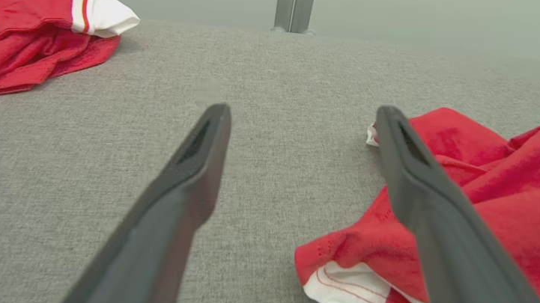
From the viewpoint of this photo, the striped garment near (15, 12) is 29.2 centimetres away.
The nearer to the camera, of the point at (30, 81) and the point at (335, 75), is the point at (30, 81).
Taking depth into account, the striped garment near (15, 12) and the point at (335, 75) are 28.1 centimetres apart.
The Euclidean distance from the point at (532, 122) to the point at (461, 99) measures 6.8 centimetres.
The camera is separated from the point at (99, 104) by 27.6 centimetres.
In the real scene, the point at (156, 1) and the point at (408, 75) are separated by 52.7 centimetres, point to point.
The distance from the camera to the point at (156, 1) is 68.5 centimetres.
The camera's distance to the point at (532, 122) comes out to 32.9 centimetres.
